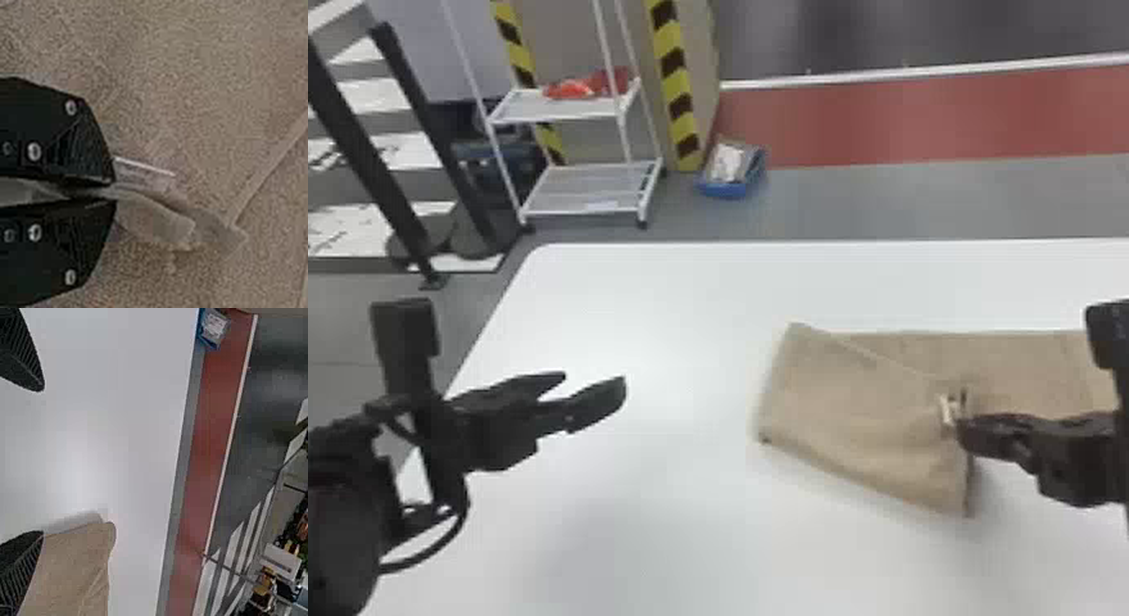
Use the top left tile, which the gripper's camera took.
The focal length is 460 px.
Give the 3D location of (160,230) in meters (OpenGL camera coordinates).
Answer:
(0.004, -0.037, -0.229)

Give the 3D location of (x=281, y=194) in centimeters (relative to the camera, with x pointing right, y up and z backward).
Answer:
(8.4, -2.7, -29.8)

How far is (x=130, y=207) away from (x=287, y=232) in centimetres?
11.8

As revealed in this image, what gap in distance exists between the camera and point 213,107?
29.6cm

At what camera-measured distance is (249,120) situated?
1.005 ft

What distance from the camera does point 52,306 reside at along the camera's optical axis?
0.215 meters

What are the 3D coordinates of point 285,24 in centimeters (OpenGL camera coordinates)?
(10.3, 10.3, -36.0)

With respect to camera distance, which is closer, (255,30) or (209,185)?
(209,185)

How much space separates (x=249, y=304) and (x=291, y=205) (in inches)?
3.05

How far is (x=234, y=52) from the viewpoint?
324 millimetres

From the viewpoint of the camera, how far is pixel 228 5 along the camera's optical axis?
33.7cm

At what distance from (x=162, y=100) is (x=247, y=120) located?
62 mm

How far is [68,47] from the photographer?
10.46 inches

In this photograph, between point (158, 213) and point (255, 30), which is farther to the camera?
point (255, 30)

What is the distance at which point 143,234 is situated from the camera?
231mm

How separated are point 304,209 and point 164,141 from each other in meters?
0.110

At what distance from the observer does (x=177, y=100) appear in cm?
28.4

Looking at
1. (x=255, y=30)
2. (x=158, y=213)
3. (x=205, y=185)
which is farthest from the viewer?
(x=255, y=30)

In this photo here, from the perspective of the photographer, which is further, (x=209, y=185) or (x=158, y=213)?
(x=209, y=185)

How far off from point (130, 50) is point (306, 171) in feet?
0.474

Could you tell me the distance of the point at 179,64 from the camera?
0.295m

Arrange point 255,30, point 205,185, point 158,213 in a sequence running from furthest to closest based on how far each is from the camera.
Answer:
point 255,30
point 205,185
point 158,213

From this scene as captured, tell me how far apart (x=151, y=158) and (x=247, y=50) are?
0.124 meters
